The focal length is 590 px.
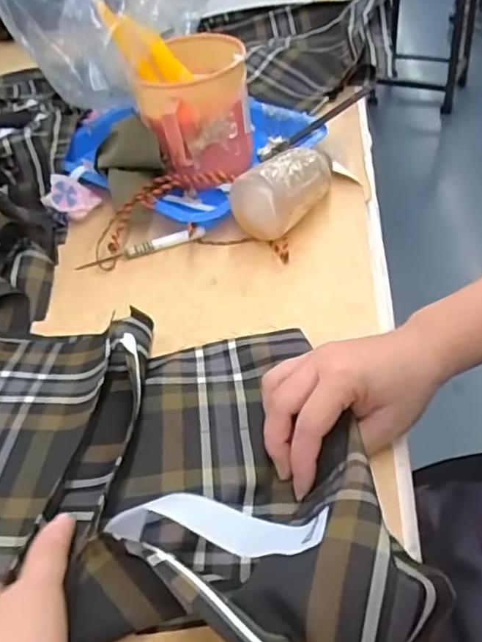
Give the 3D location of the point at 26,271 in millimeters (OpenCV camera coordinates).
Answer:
(-202, -47, 548)

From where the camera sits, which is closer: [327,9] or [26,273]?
[26,273]

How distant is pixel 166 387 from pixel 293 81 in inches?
19.67

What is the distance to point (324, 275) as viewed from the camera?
1.692 feet

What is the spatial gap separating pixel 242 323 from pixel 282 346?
0.155ft

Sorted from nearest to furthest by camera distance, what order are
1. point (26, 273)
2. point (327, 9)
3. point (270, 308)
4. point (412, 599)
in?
point (412, 599), point (270, 308), point (26, 273), point (327, 9)

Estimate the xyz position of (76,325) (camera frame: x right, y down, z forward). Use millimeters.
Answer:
(-143, 3, 511)

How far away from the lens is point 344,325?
1.542 ft

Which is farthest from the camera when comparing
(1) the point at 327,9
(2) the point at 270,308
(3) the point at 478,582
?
(1) the point at 327,9

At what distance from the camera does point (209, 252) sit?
0.56 m

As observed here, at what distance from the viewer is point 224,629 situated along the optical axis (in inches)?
10.61

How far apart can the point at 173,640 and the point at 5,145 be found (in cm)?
55.9

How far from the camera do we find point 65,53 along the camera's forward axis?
25.96 inches

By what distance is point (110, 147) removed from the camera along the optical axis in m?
0.59

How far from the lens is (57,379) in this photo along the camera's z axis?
1.490 feet

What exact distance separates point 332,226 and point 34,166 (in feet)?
1.11

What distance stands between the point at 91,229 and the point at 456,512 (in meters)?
0.43

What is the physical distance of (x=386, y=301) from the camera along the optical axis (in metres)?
0.48

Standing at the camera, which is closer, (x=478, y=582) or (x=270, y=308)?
(x=478, y=582)

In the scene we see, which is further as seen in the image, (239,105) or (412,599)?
(239,105)

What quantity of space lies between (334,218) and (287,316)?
137mm

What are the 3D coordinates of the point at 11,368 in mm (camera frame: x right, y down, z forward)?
(-180, 37, 462)

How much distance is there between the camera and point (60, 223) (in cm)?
61.9
